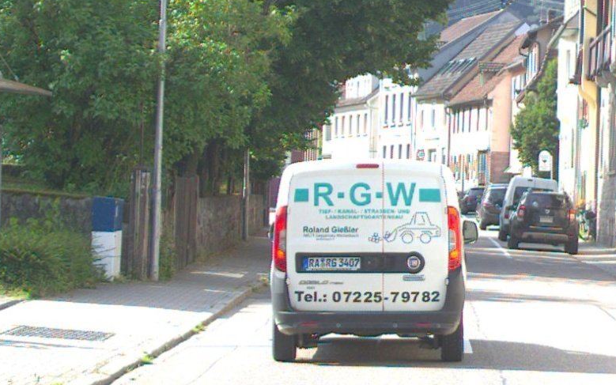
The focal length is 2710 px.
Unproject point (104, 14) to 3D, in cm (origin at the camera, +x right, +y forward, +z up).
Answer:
(-296, 3986, 258)

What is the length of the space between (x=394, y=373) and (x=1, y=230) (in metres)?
13.3

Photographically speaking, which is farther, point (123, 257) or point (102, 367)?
point (123, 257)

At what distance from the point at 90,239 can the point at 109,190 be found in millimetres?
5271

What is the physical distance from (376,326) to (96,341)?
10.4 feet

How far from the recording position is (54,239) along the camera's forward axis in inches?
1356

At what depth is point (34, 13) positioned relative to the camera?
40.1 metres

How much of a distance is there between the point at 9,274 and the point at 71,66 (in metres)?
7.49

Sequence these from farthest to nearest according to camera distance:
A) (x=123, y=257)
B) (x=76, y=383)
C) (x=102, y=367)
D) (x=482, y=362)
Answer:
(x=123, y=257)
(x=482, y=362)
(x=102, y=367)
(x=76, y=383)

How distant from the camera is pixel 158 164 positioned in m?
42.0

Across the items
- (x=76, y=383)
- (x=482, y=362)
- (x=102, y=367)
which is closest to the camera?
(x=76, y=383)

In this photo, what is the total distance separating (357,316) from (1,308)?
7.51 meters

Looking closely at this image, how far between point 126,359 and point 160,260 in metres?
16.2

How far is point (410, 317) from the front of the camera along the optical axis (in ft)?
77.6

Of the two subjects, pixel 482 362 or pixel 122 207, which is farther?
pixel 122 207

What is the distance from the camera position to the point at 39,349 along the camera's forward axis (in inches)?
938

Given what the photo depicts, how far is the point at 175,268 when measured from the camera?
40059 mm

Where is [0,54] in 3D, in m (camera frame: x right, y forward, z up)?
(-4.23, 37.68, 1.88)

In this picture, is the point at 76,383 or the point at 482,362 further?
the point at 482,362

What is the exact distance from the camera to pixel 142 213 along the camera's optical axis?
38.8 metres

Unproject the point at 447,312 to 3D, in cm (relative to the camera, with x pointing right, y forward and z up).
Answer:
(122, 2373, -105)

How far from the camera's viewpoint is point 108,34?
133 ft

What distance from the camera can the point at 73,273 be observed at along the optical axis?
34.3m
